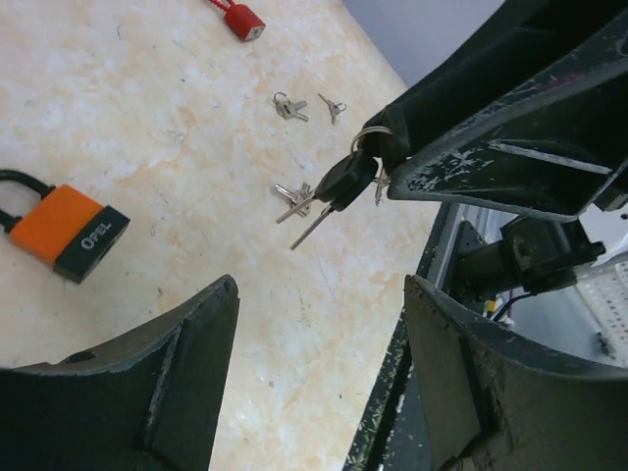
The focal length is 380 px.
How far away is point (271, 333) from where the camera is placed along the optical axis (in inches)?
11.44

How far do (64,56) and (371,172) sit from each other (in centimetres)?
26.0

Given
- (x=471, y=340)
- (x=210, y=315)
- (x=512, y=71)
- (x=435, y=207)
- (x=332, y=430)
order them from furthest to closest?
(x=435, y=207) > (x=332, y=430) > (x=512, y=71) > (x=210, y=315) > (x=471, y=340)

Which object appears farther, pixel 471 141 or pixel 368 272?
pixel 368 272

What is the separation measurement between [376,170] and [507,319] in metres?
0.484

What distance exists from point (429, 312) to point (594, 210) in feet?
1.210

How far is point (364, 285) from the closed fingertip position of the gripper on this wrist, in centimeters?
23.8

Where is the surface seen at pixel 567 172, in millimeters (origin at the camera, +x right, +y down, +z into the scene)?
(93, -24, 143)

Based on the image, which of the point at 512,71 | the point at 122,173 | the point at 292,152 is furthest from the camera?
the point at 292,152

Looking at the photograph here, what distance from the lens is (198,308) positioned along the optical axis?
10.8 cm

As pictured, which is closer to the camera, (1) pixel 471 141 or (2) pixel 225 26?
(1) pixel 471 141

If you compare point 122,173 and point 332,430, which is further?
point 332,430

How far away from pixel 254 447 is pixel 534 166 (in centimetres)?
23.1

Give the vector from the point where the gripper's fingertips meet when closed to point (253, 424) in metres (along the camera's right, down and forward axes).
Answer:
(-0.045, 0.106, 0.105)

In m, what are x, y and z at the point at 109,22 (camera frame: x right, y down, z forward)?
(-0.168, -0.172, 0.304)

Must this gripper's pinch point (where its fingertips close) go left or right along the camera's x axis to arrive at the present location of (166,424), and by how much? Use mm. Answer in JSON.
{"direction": "left", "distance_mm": 35}

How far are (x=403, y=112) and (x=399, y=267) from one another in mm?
312

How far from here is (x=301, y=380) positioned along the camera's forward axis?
29.1 cm

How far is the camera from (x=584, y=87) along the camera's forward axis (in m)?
0.111

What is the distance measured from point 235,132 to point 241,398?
0.732 ft

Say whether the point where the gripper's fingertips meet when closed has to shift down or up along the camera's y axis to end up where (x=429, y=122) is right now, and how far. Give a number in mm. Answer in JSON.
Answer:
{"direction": "up", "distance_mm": 60}

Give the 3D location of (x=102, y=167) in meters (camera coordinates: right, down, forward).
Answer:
(-0.145, -0.046, 0.255)

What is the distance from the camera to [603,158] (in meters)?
0.134

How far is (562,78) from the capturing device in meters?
0.112

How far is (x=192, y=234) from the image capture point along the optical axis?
11.02 inches

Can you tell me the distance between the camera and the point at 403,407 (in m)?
0.347

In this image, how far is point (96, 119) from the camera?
0.871 ft
